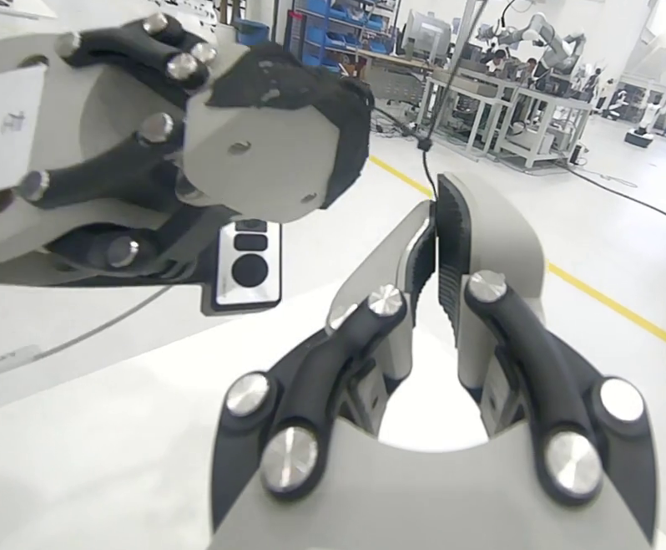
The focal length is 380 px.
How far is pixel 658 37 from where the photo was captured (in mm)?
4292

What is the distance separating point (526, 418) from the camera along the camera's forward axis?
0.066m

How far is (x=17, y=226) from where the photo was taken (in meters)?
0.118

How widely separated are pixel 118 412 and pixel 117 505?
8.0 cm

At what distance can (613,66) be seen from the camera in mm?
4576

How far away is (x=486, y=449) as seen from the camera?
2.43 inches

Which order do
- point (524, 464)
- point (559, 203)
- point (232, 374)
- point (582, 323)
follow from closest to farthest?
1. point (524, 464)
2. point (232, 374)
3. point (582, 323)
4. point (559, 203)

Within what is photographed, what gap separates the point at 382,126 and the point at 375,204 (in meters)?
1.821

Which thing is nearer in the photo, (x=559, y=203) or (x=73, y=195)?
(x=73, y=195)

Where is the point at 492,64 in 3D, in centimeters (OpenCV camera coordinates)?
(180.1, -241.2, 362.9)

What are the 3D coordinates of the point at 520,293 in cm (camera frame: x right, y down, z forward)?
(4.7, 0.5, 8.8)

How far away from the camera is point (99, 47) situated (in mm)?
118

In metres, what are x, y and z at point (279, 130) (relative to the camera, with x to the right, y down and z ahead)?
(-0.014, -0.038, 0.099)

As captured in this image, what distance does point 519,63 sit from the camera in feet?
10.967

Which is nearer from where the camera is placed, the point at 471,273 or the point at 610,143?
the point at 471,273

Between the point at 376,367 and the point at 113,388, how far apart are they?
0.403 m

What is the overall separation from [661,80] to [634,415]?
25.345ft

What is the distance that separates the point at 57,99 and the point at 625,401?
157 mm

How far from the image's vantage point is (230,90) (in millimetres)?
92

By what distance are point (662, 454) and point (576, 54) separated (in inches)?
144.74

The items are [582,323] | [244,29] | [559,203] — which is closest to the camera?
[582,323]

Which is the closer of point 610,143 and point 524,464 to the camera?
point 524,464

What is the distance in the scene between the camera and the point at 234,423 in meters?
0.075
